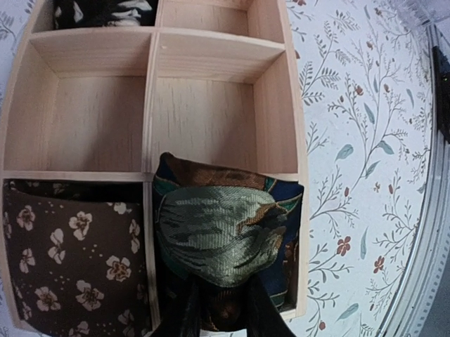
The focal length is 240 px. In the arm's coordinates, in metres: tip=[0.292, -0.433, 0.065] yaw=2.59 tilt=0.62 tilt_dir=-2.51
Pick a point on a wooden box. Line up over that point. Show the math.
Wooden box: pixel (295, 126)
Going straight down, the gripper lands at: (223, 286)
Offset right in the image ≈ 0.042 m
Offset up in the image ≈ 0.075 m
Image right, in the arm's axes = (cos(yaw), sin(yaw)) = (cos(2.59), sin(2.59)) = (-0.852, 0.524)
Image up, in the arm's axes = (-sin(yaw), cos(yaw)) = (-0.524, -0.852)
Move = offset right × image right + offset up × image up = 0.042 × (-0.852, 0.524) + 0.075 × (-0.524, -0.852) = (-0.075, -0.042) m
New position = tip + move = (0.292, -0.433) + (-0.075, -0.042) = (0.217, -0.475) m
Distance to move = √((-0.075)² + (-0.042)²) = 0.086 m
Lined up before moving (within 0.02 m)? 0.086 ≥ 0.02, so no
